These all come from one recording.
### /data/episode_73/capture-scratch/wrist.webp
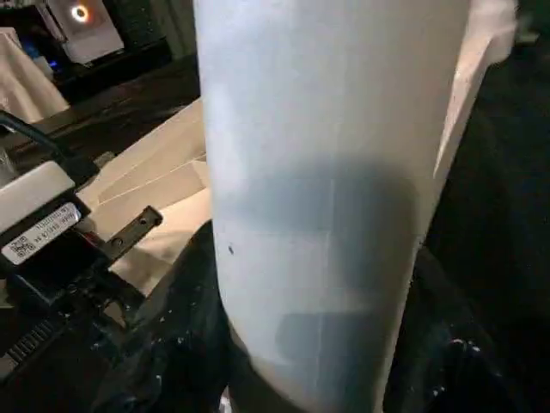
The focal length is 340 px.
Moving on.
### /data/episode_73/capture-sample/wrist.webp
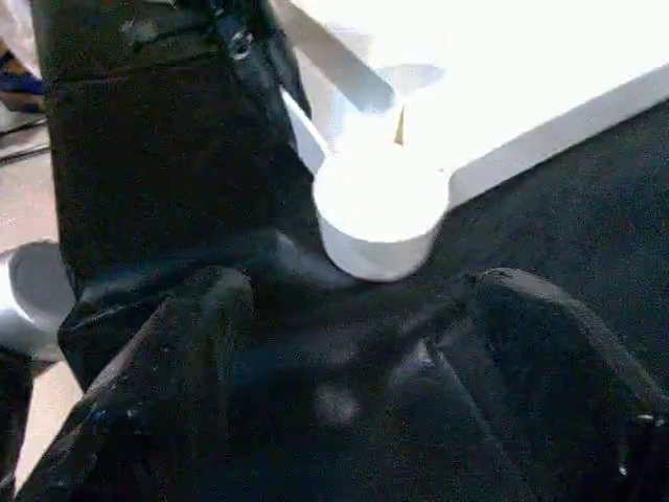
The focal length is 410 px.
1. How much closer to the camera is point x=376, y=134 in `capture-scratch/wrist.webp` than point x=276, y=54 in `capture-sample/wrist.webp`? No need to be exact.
0.16 metres
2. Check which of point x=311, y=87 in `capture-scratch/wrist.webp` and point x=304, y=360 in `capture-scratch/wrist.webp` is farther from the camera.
point x=304, y=360 in `capture-scratch/wrist.webp`
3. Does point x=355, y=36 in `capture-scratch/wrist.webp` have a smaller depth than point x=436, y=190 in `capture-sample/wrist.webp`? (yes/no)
yes
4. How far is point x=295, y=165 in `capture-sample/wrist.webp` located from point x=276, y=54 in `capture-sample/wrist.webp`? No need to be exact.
0.06 metres
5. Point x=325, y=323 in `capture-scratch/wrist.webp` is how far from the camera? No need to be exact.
0.07 metres
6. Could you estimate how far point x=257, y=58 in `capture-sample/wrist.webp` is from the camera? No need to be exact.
0.21 metres
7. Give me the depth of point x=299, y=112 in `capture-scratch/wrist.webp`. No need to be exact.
0.05 metres
